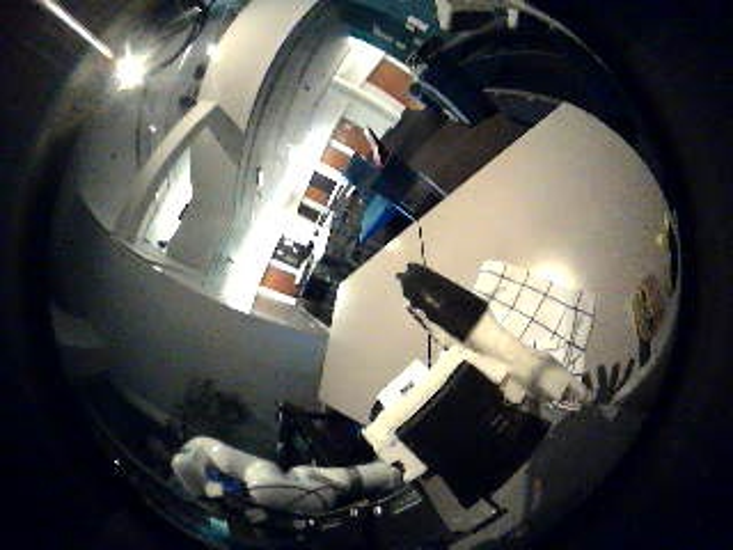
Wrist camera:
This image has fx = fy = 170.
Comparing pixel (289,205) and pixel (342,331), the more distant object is pixel (289,205).
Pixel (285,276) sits 5.48 meters from the camera.
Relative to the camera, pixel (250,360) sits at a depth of 1.67 meters.
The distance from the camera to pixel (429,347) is 0.46 meters.
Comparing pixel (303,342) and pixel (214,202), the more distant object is pixel (214,202).
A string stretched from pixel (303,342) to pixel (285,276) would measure 3.96 meters.
